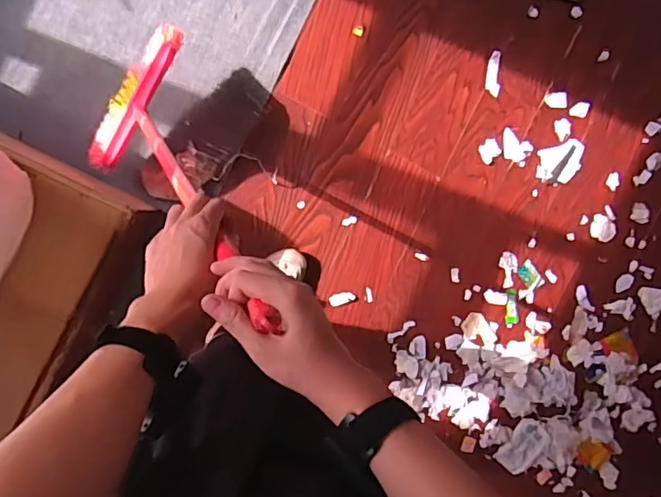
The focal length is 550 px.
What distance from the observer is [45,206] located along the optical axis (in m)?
1.067

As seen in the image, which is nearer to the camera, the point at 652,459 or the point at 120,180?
the point at 120,180

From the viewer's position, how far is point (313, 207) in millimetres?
1344

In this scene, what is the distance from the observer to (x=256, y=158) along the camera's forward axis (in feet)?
4.345

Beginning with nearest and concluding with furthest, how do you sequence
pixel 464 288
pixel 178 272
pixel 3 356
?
pixel 178 272
pixel 3 356
pixel 464 288

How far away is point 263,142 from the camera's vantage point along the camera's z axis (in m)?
1.321

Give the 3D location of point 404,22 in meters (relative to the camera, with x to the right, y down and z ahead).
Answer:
(0.180, -0.530, 1.331)

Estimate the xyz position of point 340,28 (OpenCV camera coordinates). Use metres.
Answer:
(0.027, -0.505, 1.317)

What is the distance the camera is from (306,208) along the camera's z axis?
1344 millimetres

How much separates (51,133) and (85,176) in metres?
0.132

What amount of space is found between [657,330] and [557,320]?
0.286m

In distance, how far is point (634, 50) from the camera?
1.402m

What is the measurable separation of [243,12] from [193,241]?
3.080ft

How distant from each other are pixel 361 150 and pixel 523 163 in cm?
41.8

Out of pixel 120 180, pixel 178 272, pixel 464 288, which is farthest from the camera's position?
pixel 464 288

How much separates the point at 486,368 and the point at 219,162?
2.789ft

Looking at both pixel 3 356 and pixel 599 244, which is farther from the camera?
pixel 599 244

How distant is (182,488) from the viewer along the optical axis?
411 mm

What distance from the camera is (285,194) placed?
133.7 centimetres

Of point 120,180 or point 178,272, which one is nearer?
point 178,272

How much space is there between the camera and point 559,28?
54.47 inches

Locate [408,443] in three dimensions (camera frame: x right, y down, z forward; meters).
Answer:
(0.056, 0.139, 0.380)

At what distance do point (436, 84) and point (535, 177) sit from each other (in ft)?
1.130
